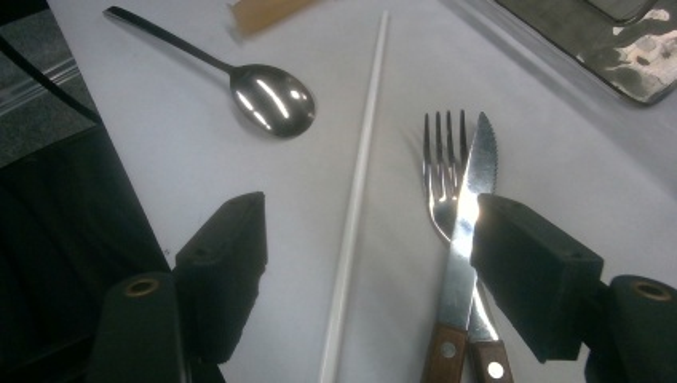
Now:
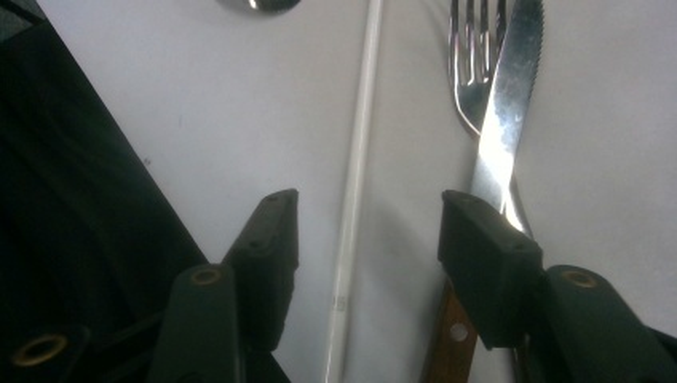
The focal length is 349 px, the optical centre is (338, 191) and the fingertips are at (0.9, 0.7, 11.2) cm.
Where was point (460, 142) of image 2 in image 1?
[434, 248]
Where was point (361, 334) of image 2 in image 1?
out of view
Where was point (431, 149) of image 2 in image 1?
[410, 252]
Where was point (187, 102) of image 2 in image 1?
[208, 204]
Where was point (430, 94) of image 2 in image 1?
[409, 207]
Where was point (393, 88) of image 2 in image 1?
[378, 201]
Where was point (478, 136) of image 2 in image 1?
[449, 242]
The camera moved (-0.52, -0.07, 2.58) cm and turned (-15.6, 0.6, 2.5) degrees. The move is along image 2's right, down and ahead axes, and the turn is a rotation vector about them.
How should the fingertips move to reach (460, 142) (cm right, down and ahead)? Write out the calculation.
In image 1: (434, 248)
Lens distortion: small
Without the rotation = (434, 248) rotated by (15.6, -0.6, -2.5) degrees = (430, 148)
Parallax in x = 430 - 460 = -30 px
Pixels from centre = 430 - 338 = 92 px
Depth = (focal length * move right - pixels from centre * move ahead) / parallax = (349 * (-0.52) - 92 * 2.58) / (-30) = (-181.48 - 237.36) / (-30) = -418.84 / (-30) = 14.0 cm
Right of the camera = (x - centre x) * depth / focal length = (460 - 338) * 14.0 / 349 = 4.9 cm
Down from the camera = (y - centre y) * depth / focal length = (142 - 191) * 14.0 / 349 = -2.0 cm
Offset = (right, down, depth) - fingertips = (4.9, -2.0, 14.0) - (0.9, 0.7, 11.2) = (4.0, -2.7, 2.8) cm
Would the fingertips close on that exact spot? no
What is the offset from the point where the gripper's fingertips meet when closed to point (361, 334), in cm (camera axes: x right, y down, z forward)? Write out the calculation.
In image 1: out of view, so can't triangulate
Depth: about 13.3 cm
Right of the camera = (x - centre x) * depth / focal length = (361 - 338) * 13.3 / 349 = 0.9 cm
Down from the camera = (y - centre y) * depth / focal length = (334 - 191) * 13.3 / 349 = 5.4 cm
Offset = (right, down, depth) - fingertips = (0.9, 5.4, 13.3) - (0.9, 0.7, 11.2) = (0.0, 4.7, 2.1) cm
Would the fingertips close on that exact spot? no
